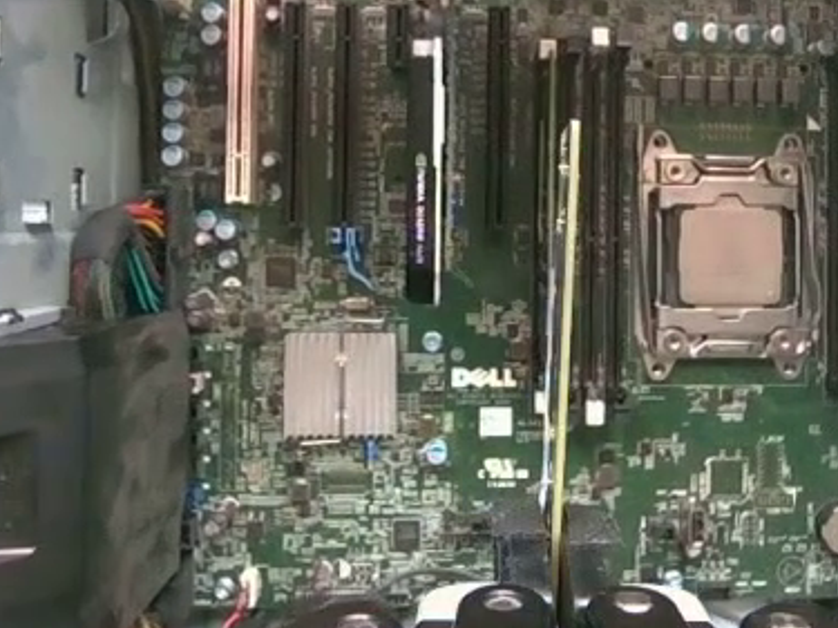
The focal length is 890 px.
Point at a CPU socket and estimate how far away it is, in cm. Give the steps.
Position in the image: (725, 291)
Endpoints: (727, 157), (727, 358)
Size in the image = 358 − 157 = 201 px
Actual size ≈ 8.3 cm
Depth = focal length × actual size ÷ size in the image = 890 × 8.3 ÷ 201 = 36.8 cm
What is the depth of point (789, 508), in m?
0.37
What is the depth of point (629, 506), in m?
0.36
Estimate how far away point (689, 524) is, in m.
0.37
